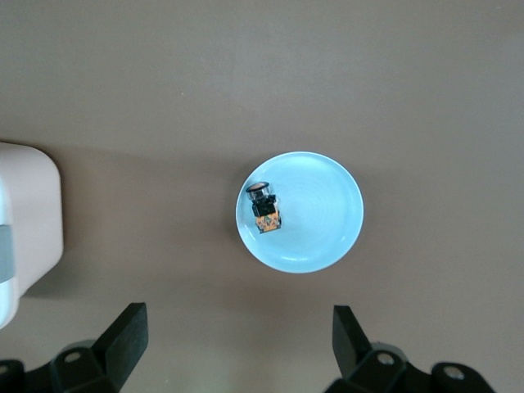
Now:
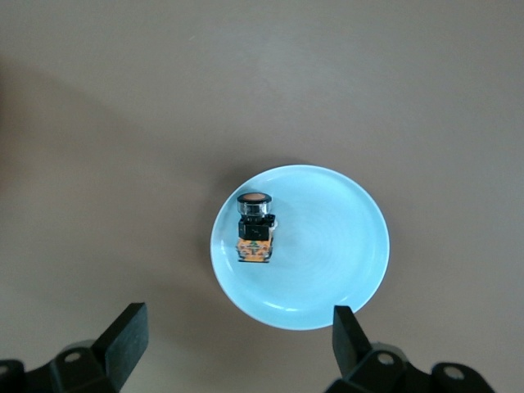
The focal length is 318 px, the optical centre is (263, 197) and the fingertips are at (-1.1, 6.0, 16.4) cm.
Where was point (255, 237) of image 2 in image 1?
[266, 213]
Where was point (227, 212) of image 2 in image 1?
[242, 202]
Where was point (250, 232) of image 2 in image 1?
[261, 211]
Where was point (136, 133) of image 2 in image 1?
[162, 167]
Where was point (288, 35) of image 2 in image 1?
[245, 72]
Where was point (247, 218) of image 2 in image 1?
[256, 201]
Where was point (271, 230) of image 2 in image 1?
[275, 205]
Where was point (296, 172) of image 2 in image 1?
[281, 160]
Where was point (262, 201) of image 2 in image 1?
[263, 187]
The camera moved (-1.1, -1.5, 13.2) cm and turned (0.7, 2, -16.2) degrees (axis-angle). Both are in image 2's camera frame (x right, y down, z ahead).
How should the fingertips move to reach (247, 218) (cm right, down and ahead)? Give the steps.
In image 1: (256, 201)
Lens distortion: small
With the camera's turn undone = (256, 201) rotated by (-0.7, -2, 16.2) degrees = (244, 201)
Shift in y = 201 - 218 = -17 px
Pixels from centre = 201 - 197 = 4 px
Depth = (focal length * move down - pixels from centre * move ahead) / shift = (318 * (-1.5) - 4 * 13.2) / (-17) = (-477 - 52.8) / (-17) = -529.8 / (-17) = 31.2 cm
Right of the camera = (x - centre x) * depth / focal length = (247 - 263) * 31.2 / 318 = -1.6 cm
Down from the camera = (y - centre y) * depth / focal length = (218 - 197) * 31.2 / 318 = 2.1 cm
Offset = (right, down, depth) - fingertips = (-1.6, 2.1, 31.2) - (-1.1, 6.0, 16.4) = (-0.5, -3.9, 14.8) cm
Between the fingers? no
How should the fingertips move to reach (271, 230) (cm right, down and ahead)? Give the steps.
In image 1: (275, 205)
Lens distortion: small
With the camera's turn undone = (275, 205) rotated by (-0.7, -2, 16.2) degrees = (261, 210)
Shift in y = 210 - 230 = -20 px
Pixels from centre = 210 - 197 = 13 px
Depth = (focal length * move down - pixels from centre * move ahead) / shift = (318 * (-1.5) - 13 * 13.2) / (-20) = (-477 - 171.6) / (-20) = -648.6 / (-20) = 32.4 cm
Right of the camera = (x - centre x) * depth / focal length = (271 - 263) * 32.4 / 318 = 0.8 cm
Down from the camera = (y - centre y) * depth / focal length = (230 - 197) * 32.4 / 318 = 3.4 cm
Offset = (right, down, depth) - fingertips = (0.8, 3.4, 32.4) - (-1.1, 6.0, 16.4) = (1.9, -2.6, 16.0) cm
Between the fingers? no
